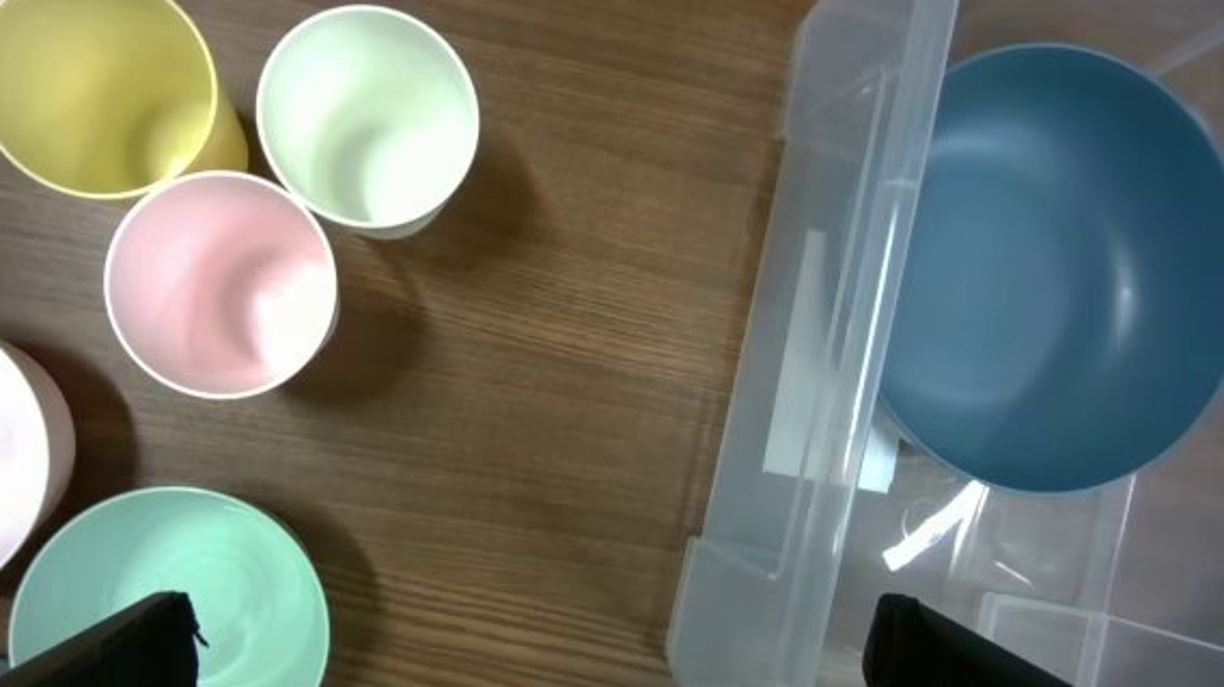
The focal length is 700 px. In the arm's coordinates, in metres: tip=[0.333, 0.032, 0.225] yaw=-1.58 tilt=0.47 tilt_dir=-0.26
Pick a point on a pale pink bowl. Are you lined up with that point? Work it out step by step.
Pale pink bowl: pixel (220, 278)
Where the gripper would land: (469, 452)
Error right in the picture ≈ -0.111 m
Error up in the picture ≈ 0.078 m
Picture right, in the arm's axes = (cos(yaw), sin(yaw)) = (cos(-1.58), sin(-1.58)) = (-0.009, -1.000)
Picture up, in the arm's axes = (-sin(yaw), cos(yaw)) = (1.000, -0.009)
Move = error right * picture right + error up * picture up = -0.111 * (-0.009, -1.000) + 0.078 * (1.000, -0.009) = (0.079, 0.110) m
New position = tip + move = (0.333, 0.032) + (0.079, 0.110) = (0.412, 0.142) m
Length of the move = sqrt(0.079^2 + 0.110^2) = 0.135 m
Lined up (within 0.02 m)? 0.135 >= 0.02, so no
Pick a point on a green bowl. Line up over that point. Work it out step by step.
Green bowl: pixel (177, 539)
Where the gripper would land: (469, 452)
Error right in the picture ≈ -0.131 m
Error up in the picture ≈ -0.038 m
Picture right, in the arm's axes = (cos(yaw), sin(yaw)) = (cos(-1.58), sin(-1.58)) = (-0.009, -1.000)
Picture up, in the arm's axes = (-sin(yaw), cos(yaw)) = (1.000, -0.009)
Move = error right * picture right + error up * picture up = -0.131 * (-0.009, -1.000) + (-0.038) * (1.000, -0.009) = (-0.037, 0.131) m
New position = tip + move = (0.333, 0.032) + (-0.037, 0.131) = (0.296, 0.163) m
Length of the move = sqrt((-0.037)^2 + 0.131^2) = 0.136 m
Lined up before the move (within 0.02 m)? 0.136 >= 0.02, so no
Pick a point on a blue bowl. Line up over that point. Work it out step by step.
Blue bowl: pixel (1054, 367)
Where the gripper would land: (469, 452)
Error right in the picture ≈ 0.303 m
Error up in the picture ≈ 0.044 m
Picture right, in the arm's axes = (cos(yaw), sin(yaw)) = (cos(-1.58), sin(-1.58)) = (-0.009, -1.000)
Picture up, in the arm's axes = (-sin(yaw), cos(yaw)) = (1.000, -0.009)
Move = error right * picture right + error up * picture up = 0.303 * (-0.009, -1.000) + 0.044 * (1.000, -0.009) = (0.041, -0.303) m
New position = tip + move = (0.333, 0.032) + (0.041, -0.303) = (0.374, -0.271) m
Length of the move = sqrt(0.041^2 + (-0.303)^2) = 0.306 m
Lined up before the move (within 0.02 m)? 0.306 >= 0.02, so no
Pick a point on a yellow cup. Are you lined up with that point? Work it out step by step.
Yellow cup: pixel (100, 100)
Where the gripper would land: (469, 452)
Error right in the picture ≈ -0.152 m
Error up in the picture ≈ 0.147 m
Picture right, in the arm's axes = (cos(yaw), sin(yaw)) = (cos(-1.58), sin(-1.58)) = (-0.009, -1.000)
Picture up, in the arm's axes = (-sin(yaw), cos(yaw)) = (1.000, -0.009)
Move = error right * picture right + error up * picture up = -0.152 * (-0.009, -1.000) + 0.147 * (1.000, -0.009) = (0.148, 0.151) m
New position = tip + move = (0.333, 0.032) + (0.148, 0.151) = (0.481, 0.183) m
Length of the move = sqrt(0.148^2 + 0.151^2) = 0.211 m
Lined up (within 0.02 m)? 0.211 >= 0.02, so no
